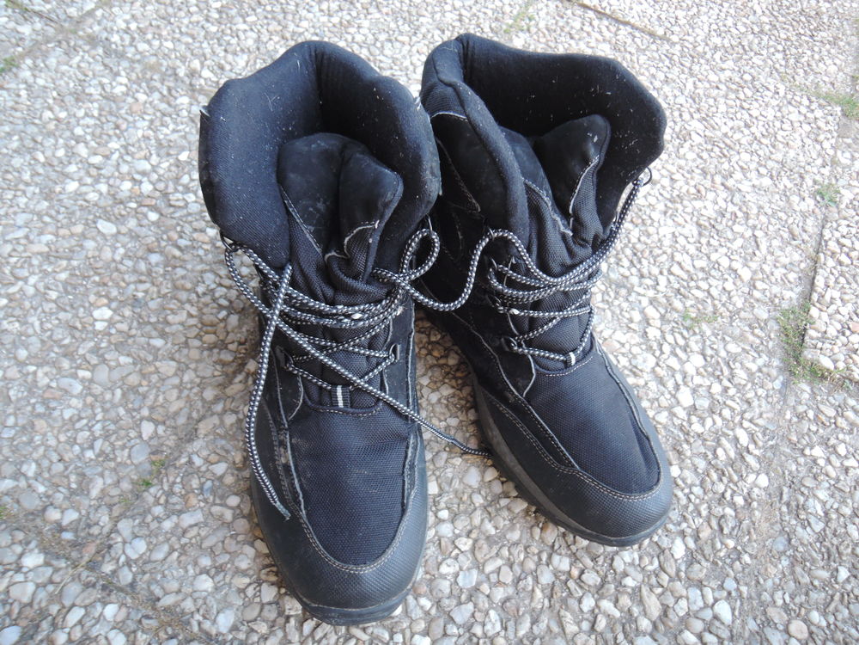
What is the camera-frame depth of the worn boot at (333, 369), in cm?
36.3
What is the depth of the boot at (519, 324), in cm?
39.5
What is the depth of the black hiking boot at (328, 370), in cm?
36.3
